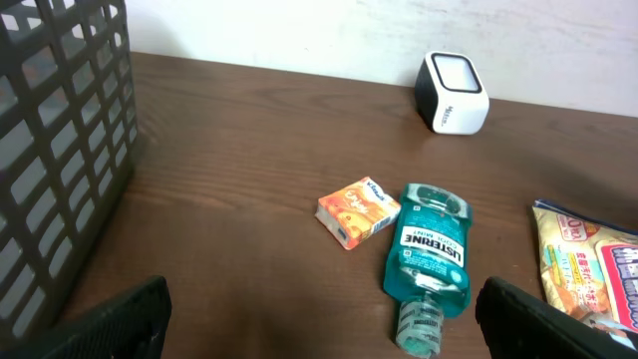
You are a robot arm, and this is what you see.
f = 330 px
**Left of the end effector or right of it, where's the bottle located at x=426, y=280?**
right

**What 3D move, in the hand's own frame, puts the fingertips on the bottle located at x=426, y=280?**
0.083 m to the right / 0.112 m down / 0.125 m forward

